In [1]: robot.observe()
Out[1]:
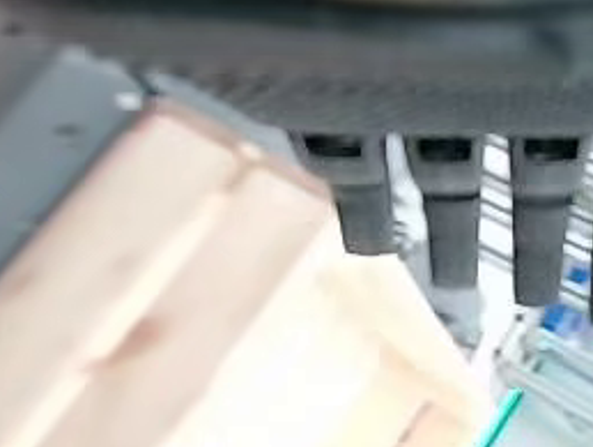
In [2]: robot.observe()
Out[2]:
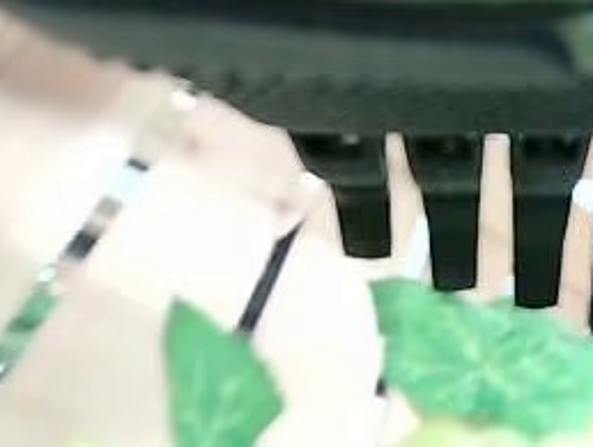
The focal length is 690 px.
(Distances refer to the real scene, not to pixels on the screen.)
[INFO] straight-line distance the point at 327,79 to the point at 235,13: 0.010 m
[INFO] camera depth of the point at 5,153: 0.339 m
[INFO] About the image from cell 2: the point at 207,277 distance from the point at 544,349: 0.228 m
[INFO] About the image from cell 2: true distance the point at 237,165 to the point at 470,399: 0.277 m
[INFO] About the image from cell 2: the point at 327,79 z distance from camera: 0.067 m
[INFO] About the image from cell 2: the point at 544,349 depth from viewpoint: 0.124 m
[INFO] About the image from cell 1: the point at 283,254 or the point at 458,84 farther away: the point at 283,254
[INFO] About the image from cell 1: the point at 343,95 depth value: 0.077 m
